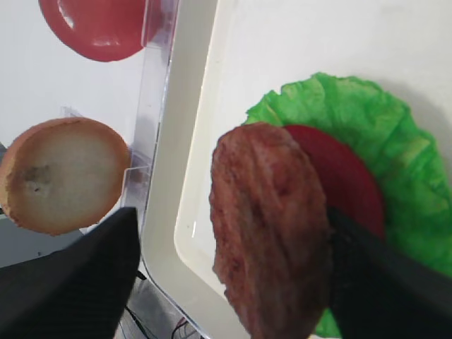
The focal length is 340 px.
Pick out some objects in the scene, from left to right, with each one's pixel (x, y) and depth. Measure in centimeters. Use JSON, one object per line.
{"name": "red tomato slice", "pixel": [99, 30], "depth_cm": 22.2}
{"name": "clear plastic holder", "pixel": [136, 181], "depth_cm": 28.7}
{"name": "white tray", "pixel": [227, 55], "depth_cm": 21.8}
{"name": "red tomato slice", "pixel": [348, 186], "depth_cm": 14.0}
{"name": "green lettuce leaf", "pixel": [405, 160], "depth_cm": 13.2}

